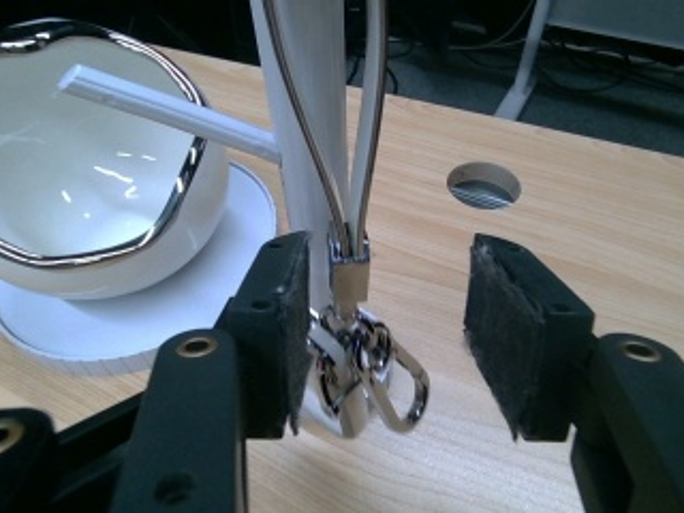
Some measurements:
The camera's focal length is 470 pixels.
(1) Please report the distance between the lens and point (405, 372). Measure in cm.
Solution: 23.1 cm
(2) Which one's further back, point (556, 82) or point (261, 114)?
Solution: Point (556, 82)
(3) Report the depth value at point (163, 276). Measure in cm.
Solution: 23.7 cm
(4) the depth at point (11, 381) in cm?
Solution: 24.0 cm
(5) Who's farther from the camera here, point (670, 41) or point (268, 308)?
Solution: Point (670, 41)
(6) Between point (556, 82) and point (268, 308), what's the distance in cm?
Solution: 185.6 cm
